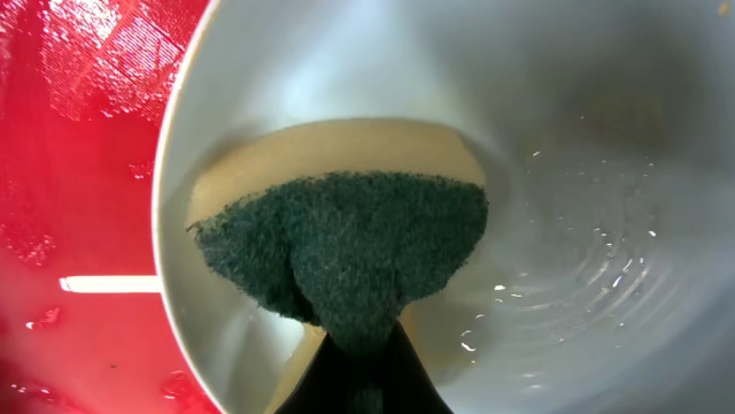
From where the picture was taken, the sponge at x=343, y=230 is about 7.2 cm away.
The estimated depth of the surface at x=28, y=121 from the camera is 8.4 cm.
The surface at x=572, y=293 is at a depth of 11.0 cm.
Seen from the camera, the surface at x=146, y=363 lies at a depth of 11.4 cm.
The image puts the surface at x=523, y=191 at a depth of 9.8 cm.
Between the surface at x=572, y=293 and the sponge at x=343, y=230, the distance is 7.9 cm.
